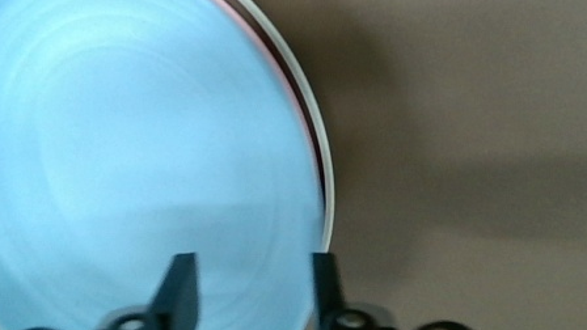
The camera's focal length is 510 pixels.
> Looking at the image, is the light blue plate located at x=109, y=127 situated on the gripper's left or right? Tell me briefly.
Going by the photo, left.
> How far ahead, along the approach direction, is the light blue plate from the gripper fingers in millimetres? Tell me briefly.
Roughly 70 millimetres ahead of the tips.
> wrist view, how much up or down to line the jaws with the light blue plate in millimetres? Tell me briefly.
That's 38 millimetres up, gripper frame.
